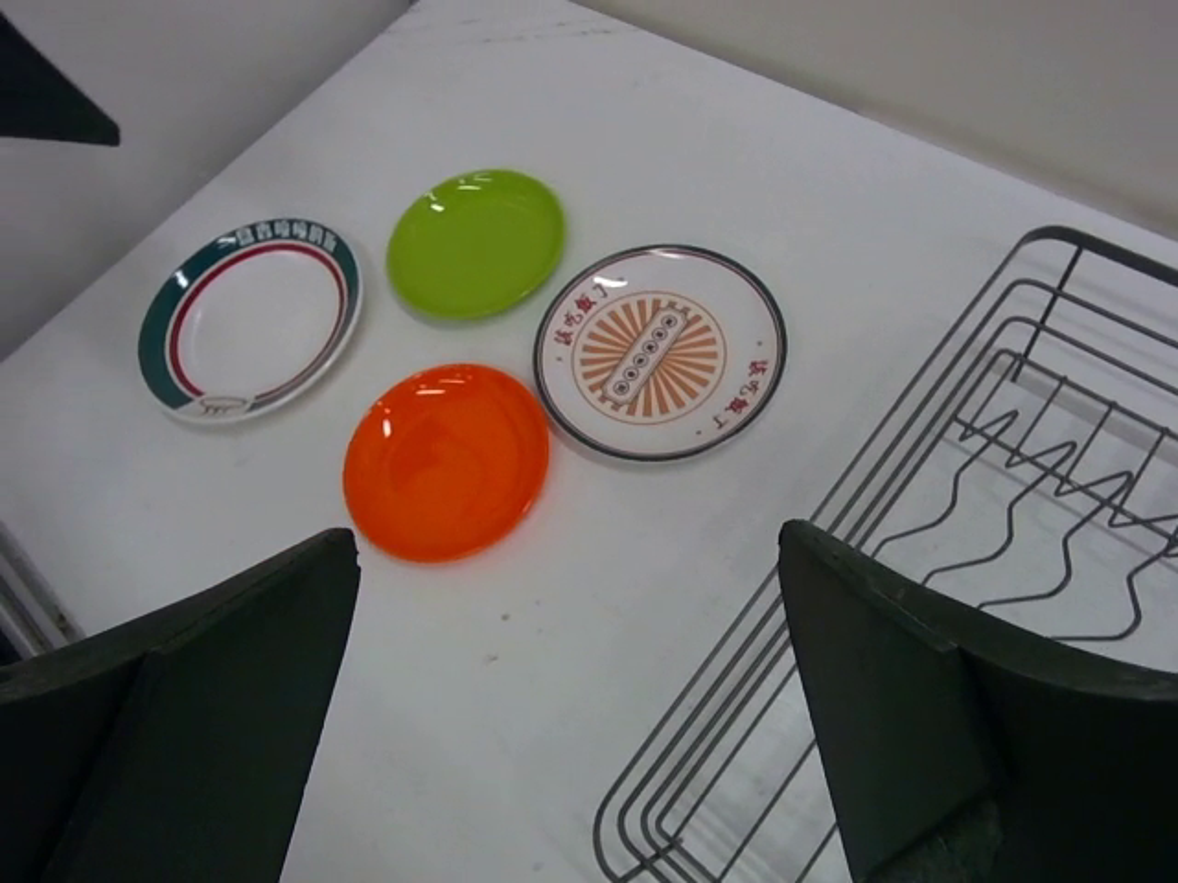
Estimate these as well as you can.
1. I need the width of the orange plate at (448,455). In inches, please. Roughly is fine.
6 inches
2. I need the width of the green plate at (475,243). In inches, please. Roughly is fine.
6 inches
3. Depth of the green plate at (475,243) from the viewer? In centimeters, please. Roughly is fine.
60 centimeters
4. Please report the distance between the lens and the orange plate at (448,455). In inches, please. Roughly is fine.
21 inches
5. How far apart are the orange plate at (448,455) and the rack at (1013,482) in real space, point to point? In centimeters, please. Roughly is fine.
37 centimeters
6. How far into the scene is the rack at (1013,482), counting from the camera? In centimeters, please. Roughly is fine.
45 centimeters
